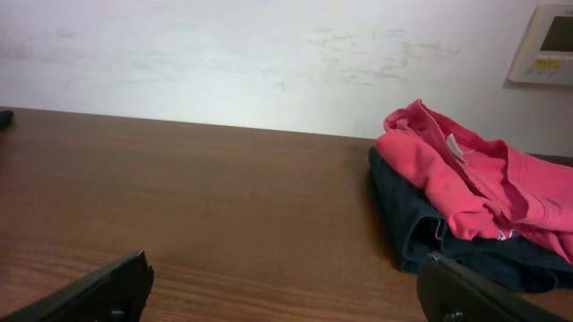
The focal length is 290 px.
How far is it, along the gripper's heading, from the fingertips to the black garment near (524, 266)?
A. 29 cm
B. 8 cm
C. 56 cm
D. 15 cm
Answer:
D
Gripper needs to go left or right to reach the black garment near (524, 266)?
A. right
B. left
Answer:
A
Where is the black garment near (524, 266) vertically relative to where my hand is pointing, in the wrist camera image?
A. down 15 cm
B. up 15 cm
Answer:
A
